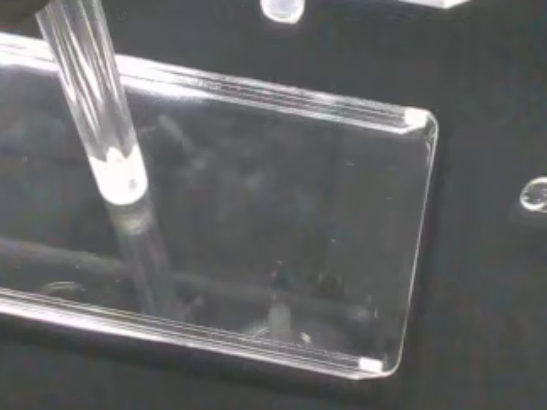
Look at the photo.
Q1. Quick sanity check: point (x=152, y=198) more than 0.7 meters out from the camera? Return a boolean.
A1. false

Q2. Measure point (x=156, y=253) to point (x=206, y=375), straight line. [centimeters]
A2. 4.5 centimeters

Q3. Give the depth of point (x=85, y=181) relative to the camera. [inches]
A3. 13.8 inches

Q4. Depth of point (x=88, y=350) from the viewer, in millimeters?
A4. 325 millimeters

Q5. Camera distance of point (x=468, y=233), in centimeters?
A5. 34.3 centimeters

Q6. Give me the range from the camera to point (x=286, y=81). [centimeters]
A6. 36.9 centimeters

